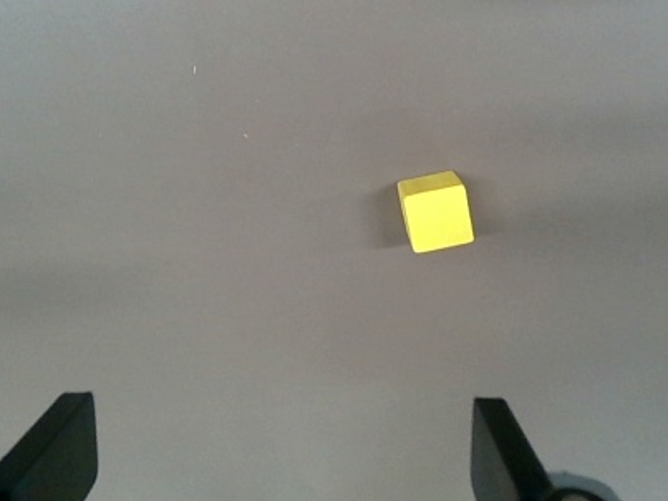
How far is the small bright yellow cube seen at (433, 201) from the end of the gripper fingers in centimetres? Roughly is fine.

36

